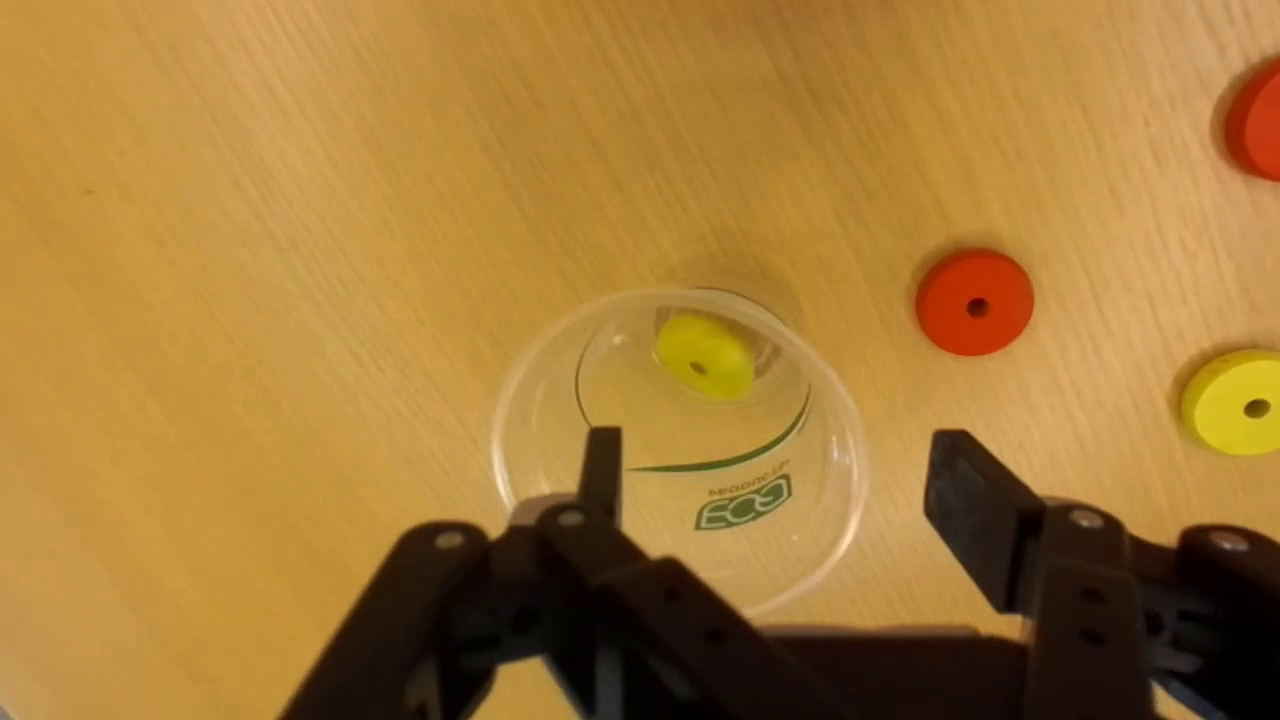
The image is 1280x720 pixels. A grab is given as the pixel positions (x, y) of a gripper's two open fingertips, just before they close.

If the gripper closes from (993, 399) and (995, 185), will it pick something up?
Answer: Yes

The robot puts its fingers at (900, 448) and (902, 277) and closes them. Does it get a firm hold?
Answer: No

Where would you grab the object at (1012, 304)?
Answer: [[897, 347], [1052, 247]]

